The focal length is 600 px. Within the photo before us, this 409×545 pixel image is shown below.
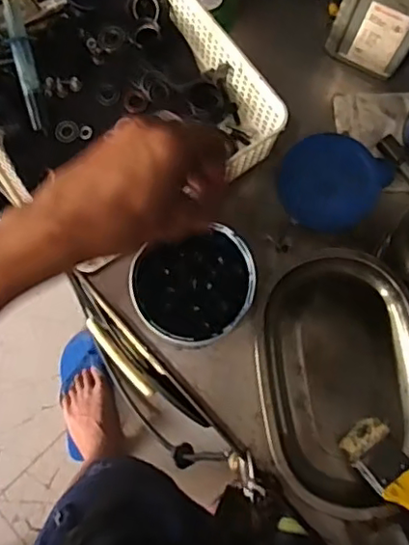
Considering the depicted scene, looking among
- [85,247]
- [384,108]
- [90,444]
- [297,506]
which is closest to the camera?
[85,247]

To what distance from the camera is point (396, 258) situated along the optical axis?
56.7 cm

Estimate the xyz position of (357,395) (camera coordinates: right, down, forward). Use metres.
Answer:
(0.145, 0.113, 0.583)

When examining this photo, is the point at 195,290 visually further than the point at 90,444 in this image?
No

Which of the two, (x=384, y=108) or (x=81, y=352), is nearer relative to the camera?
(x=384, y=108)

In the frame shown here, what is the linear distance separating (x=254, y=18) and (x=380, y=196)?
239mm

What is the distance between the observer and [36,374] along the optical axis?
1389mm

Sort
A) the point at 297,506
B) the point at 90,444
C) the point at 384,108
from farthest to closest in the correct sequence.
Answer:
1. the point at 90,444
2. the point at 384,108
3. the point at 297,506

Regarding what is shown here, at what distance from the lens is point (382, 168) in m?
0.59

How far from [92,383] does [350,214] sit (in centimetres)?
89.9

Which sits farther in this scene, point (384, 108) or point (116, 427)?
point (116, 427)

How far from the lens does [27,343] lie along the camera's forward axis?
139.0 cm

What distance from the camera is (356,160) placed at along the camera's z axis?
0.59 meters

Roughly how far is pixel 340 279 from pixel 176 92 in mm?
255

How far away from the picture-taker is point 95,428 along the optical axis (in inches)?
52.05

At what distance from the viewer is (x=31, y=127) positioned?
58.8 centimetres

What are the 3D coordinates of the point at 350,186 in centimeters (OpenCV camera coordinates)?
(14.8, -8.7, 59.1)

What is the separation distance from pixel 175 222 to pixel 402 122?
355 millimetres

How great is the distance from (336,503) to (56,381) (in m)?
0.96

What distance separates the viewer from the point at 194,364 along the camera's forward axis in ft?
1.88

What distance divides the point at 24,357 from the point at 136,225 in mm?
1108

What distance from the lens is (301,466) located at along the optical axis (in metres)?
0.54

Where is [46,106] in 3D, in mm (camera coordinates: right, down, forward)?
(-161, -170, 595)
